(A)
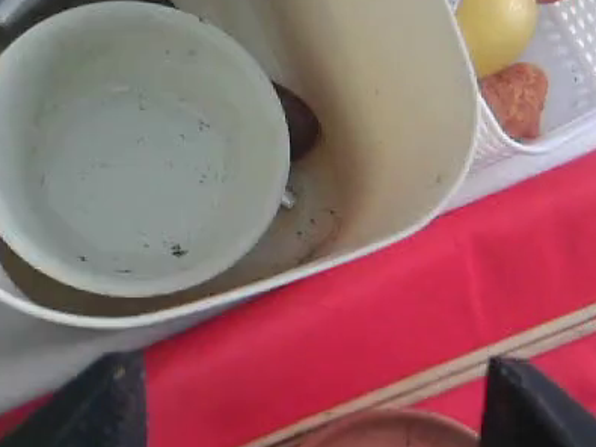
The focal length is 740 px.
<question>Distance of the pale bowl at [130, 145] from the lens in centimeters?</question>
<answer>35.6 cm</answer>
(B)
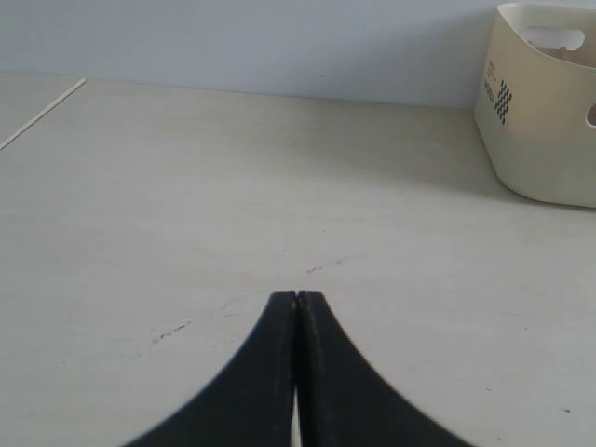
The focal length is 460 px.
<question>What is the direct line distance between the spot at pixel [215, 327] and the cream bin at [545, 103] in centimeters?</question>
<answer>34.6 cm</answer>
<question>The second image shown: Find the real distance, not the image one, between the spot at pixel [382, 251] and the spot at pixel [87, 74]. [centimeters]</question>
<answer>53.2 cm</answer>
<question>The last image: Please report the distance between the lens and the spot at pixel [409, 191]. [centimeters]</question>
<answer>48.2 cm</answer>
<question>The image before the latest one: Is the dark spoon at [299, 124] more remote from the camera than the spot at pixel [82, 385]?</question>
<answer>yes</answer>
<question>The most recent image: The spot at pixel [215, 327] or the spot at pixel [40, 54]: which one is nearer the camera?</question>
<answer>the spot at pixel [215, 327]</answer>
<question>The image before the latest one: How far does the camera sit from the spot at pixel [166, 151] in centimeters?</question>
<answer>35.9 cm</answer>
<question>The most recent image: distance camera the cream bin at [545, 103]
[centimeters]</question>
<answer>41.8 cm</answer>
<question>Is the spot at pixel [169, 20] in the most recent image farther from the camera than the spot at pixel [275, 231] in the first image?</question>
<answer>yes</answer>
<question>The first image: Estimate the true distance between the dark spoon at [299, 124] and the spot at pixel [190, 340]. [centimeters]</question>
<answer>11.7 cm</answer>
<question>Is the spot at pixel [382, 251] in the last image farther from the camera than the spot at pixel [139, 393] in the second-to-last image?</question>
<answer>yes</answer>
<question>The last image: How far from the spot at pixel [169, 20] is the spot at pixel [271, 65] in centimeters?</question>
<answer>14.9 cm</answer>
